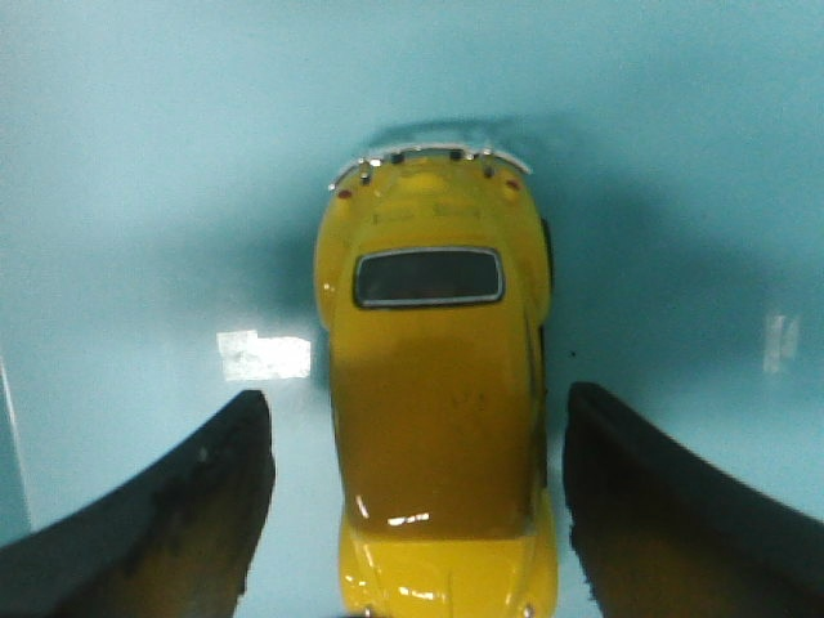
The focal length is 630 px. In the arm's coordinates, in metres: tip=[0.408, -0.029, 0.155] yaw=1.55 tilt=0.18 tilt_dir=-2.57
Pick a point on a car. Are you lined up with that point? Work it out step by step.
Car: pixel (433, 251)
Going straight down, the gripper lands at: (410, 463)
Error right in the picture ~ 0.002 m
Error up in the picture ~ 0.040 m
Picture right, in the arm's axes = (cos(yaw), sin(yaw)) = (cos(1.55), sin(1.55)) = (0.021, 1.000)
Picture up, in the arm's axes = (-sin(yaw), cos(yaw)) = (-1.000, 0.021)
Move = error right * picture right + error up * picture up = 0.002 * (0.021, 1.000) + 0.040 * (-1.000, 0.021) = (-0.040, 0.003) m
Target = tip + move = (0.408, -0.029) + (-0.040, 0.003) = (0.368, -0.026) m
Distance to move = sqrt((-0.040)**2 + 0.003**2) = 0.040 m
Lined up (within 0.02 m)? 0.040 >= 0.02, so no
